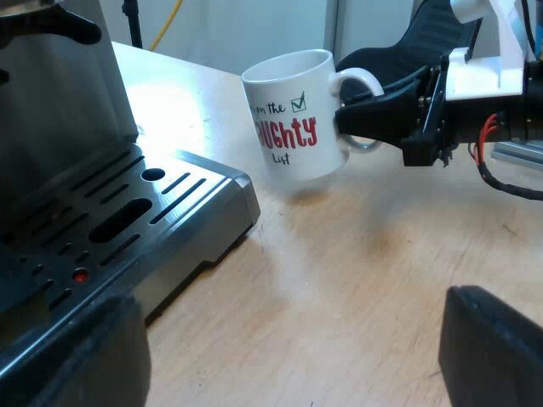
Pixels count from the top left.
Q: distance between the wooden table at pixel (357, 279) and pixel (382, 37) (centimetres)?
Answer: 101.1 centimeters
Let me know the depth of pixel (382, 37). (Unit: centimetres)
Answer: 127.9 centimeters
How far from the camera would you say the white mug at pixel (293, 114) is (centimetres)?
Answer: 42.3 centimeters
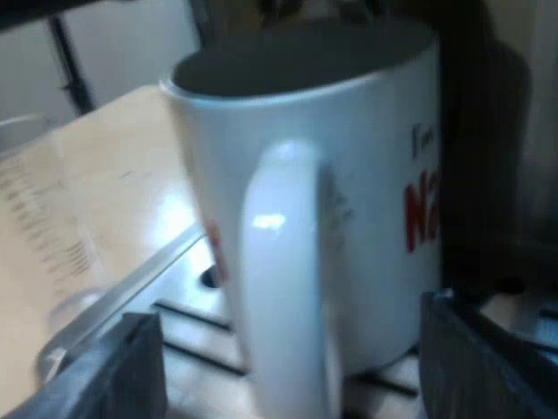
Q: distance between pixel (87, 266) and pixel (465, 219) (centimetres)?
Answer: 19.9 centimeters
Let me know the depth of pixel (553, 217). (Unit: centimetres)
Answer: 20.3 centimeters
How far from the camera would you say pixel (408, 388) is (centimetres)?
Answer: 16.9 centimeters
